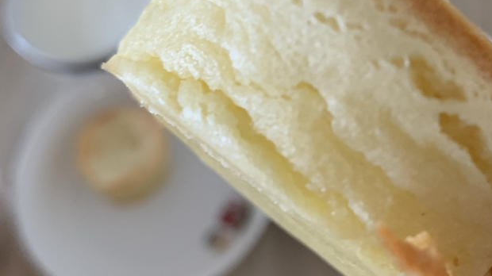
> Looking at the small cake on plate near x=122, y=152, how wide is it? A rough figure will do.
Just about 6 centimeters.
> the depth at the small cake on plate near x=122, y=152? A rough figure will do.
The depth is 46 centimeters.
